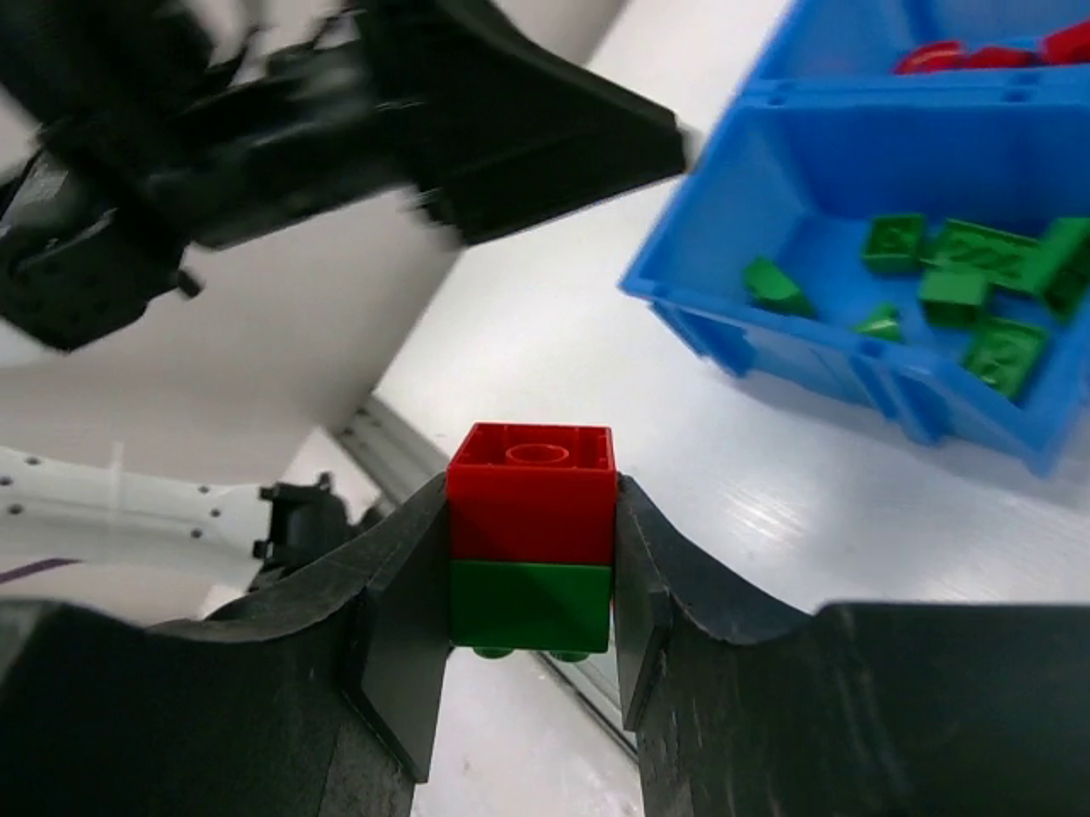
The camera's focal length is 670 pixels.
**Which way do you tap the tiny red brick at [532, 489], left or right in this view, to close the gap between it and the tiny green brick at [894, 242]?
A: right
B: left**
A

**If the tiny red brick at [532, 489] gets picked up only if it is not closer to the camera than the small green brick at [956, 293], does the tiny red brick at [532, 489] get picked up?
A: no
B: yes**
A

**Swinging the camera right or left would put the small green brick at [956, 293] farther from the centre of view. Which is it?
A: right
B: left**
B

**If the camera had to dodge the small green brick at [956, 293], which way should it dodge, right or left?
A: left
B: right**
A

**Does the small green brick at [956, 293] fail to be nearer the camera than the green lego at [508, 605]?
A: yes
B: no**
A

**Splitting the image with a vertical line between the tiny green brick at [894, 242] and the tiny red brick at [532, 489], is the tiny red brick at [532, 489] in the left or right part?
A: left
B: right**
A

